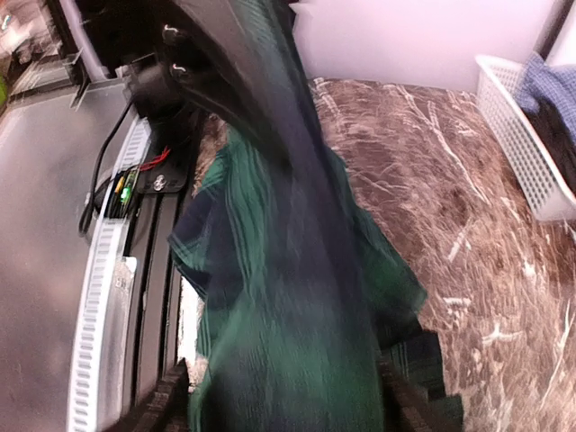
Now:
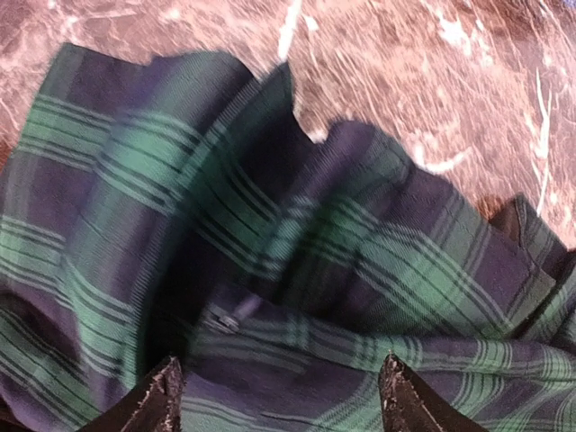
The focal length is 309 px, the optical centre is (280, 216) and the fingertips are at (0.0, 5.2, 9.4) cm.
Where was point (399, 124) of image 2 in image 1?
[492, 308]
